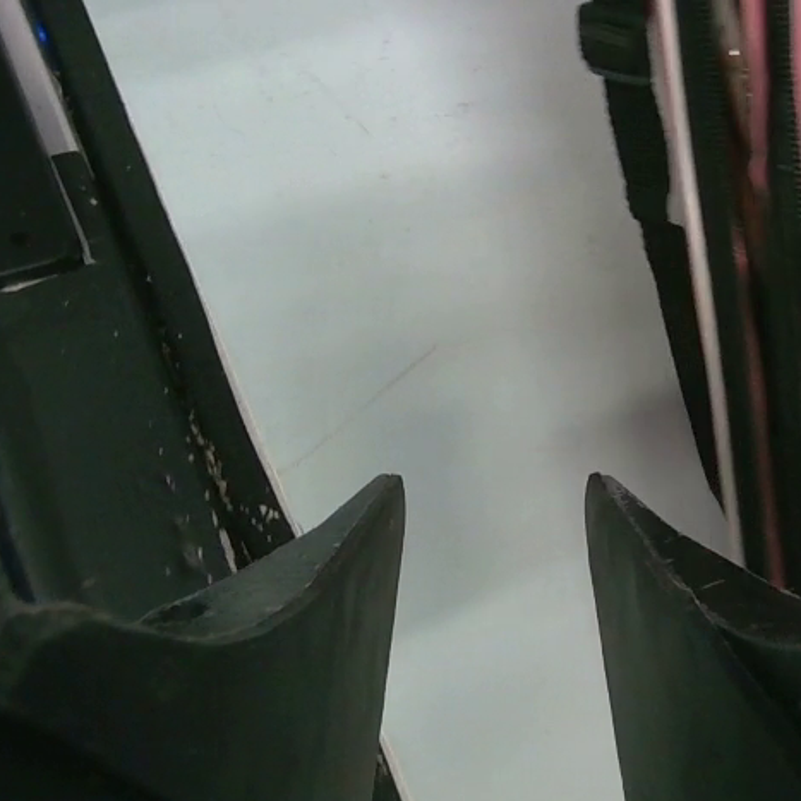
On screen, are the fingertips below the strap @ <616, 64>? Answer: Yes.
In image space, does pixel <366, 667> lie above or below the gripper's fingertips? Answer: Pixel <366, 667> appears below the gripper's fingertips in the picture.
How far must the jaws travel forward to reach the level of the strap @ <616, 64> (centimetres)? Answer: The strap @ <616, 64>: 10.0 cm.
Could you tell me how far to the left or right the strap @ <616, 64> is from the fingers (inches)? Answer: Maybe 1.3 in right.
